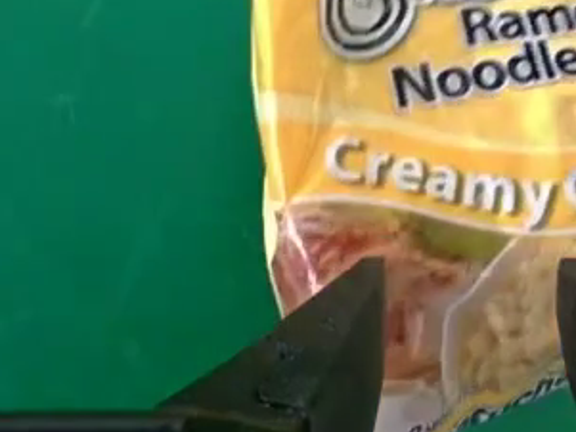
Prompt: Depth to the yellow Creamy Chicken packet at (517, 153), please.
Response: 112 millimeters

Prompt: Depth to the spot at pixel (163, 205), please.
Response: 150 millimeters

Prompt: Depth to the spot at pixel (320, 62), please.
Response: 114 millimeters

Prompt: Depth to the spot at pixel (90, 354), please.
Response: 149 millimeters

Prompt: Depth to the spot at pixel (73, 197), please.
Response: 149 millimeters

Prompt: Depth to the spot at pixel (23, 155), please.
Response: 149 millimeters

